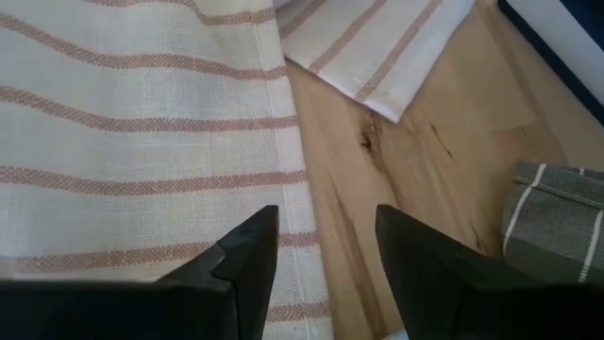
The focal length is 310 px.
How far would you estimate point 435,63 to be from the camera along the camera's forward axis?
208 mm

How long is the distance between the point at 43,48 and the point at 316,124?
15.6cm

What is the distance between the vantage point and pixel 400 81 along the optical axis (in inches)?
7.79

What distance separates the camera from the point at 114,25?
0.584 feet

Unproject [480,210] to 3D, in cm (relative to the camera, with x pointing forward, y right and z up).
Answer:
(17.6, 10.3, -2.3)

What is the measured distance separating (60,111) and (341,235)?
159 millimetres

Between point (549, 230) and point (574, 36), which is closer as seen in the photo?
point (549, 230)

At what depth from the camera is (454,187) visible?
0.585 feet

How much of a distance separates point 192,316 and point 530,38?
0.941 feet

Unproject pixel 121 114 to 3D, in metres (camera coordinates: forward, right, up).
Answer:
(0.161, -0.096, 0.030)

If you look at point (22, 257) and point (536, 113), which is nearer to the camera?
point (22, 257)

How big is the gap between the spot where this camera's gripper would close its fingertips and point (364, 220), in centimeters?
5.9

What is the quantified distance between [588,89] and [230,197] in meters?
0.249

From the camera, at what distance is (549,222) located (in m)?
0.151

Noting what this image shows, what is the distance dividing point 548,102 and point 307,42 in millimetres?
174

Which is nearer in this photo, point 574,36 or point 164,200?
point 164,200

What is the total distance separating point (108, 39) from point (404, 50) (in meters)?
0.185

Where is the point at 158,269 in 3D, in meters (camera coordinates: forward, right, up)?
(0.139, -0.066, -0.045)

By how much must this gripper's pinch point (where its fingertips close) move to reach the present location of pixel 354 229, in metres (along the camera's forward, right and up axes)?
(0.051, 0.017, -0.012)

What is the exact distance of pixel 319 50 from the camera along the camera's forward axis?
0.642 feet

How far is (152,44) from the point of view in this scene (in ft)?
0.583

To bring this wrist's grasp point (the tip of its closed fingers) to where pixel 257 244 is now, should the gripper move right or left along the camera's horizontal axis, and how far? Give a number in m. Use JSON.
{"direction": "left", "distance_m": 0.021}

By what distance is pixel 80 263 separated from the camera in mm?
135

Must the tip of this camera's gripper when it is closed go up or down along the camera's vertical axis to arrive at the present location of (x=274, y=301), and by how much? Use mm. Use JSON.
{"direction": "down", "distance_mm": 42}

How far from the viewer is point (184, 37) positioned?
183 mm
